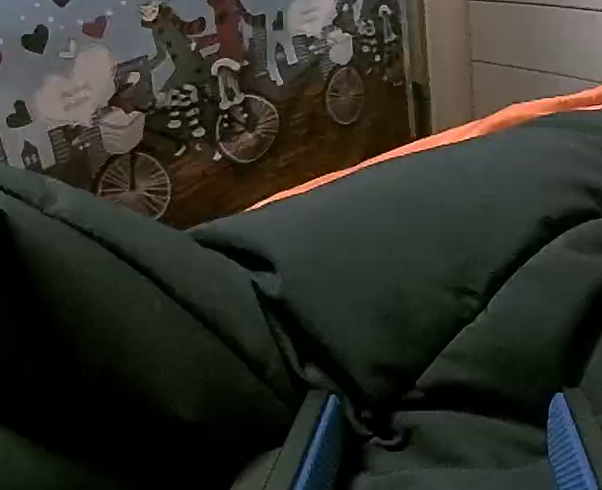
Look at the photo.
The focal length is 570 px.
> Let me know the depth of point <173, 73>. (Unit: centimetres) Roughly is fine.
Approximately 64 cm
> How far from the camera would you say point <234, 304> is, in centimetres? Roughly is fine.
Approximately 12 cm
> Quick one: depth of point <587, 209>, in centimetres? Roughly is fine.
Approximately 14 cm
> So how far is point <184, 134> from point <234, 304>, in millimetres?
Approximately 587 mm
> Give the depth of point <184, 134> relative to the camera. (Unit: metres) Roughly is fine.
Approximately 0.68 m
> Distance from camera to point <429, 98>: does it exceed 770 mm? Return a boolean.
True
